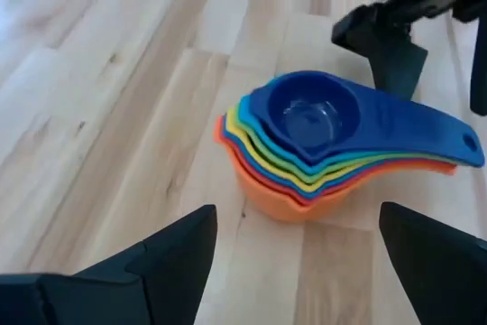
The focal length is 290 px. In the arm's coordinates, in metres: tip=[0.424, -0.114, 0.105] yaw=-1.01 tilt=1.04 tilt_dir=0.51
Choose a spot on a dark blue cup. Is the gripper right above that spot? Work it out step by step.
Dark blue cup: at (309, 112)
Spot straight below the gripper: (276, 286)
Gap right in the picture ≈ 0.013 m
Gap up in the picture ≈ 0.076 m
Picture right, in the arm's axes = (cos(yaw), sin(yaw)) = (cos(-1.01), sin(-1.01)) = (0.532, -0.847)
Picture up, in the arm's axes = (-sin(yaw), cos(yaw)) = (0.847, 0.532)
Move = gap right × picture right + gap up × picture up = 0.013 × (0.532, -0.847) + 0.076 × (0.847, 0.532) = (0.071, 0.029) m
Target = tip + move = (0.424, -0.114) + (0.071, 0.029) = (0.495, -0.085) m
Length of the move = √(0.071² + 0.029²) = 0.077 m
Lined up (within 0.02 m)? 0.077 ≥ 0.02, so no
